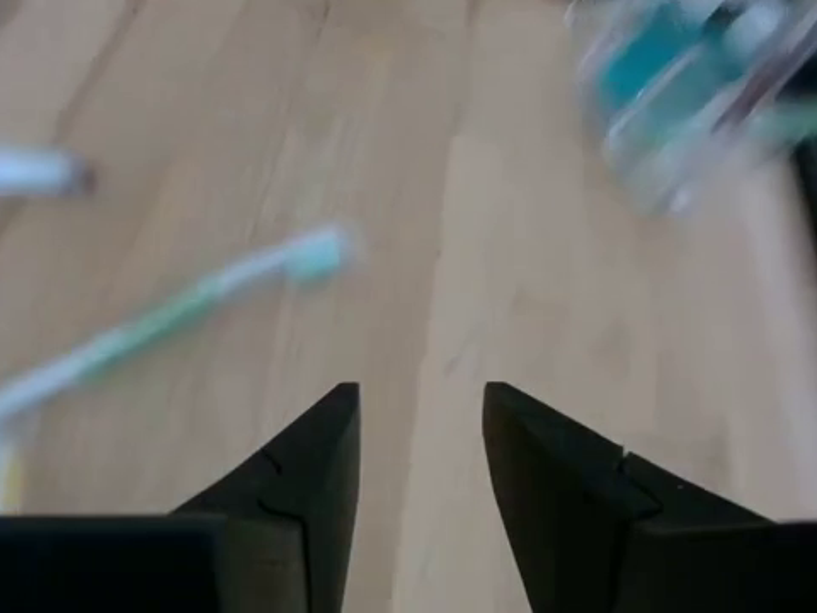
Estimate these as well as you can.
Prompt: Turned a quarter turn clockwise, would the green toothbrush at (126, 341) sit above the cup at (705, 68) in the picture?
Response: yes

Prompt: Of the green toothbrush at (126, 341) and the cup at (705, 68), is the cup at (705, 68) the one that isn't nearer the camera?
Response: yes

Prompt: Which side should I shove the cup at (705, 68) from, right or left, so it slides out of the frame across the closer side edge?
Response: left

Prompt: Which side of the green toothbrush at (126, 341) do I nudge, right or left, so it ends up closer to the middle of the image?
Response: left

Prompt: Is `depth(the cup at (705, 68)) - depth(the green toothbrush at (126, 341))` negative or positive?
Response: positive

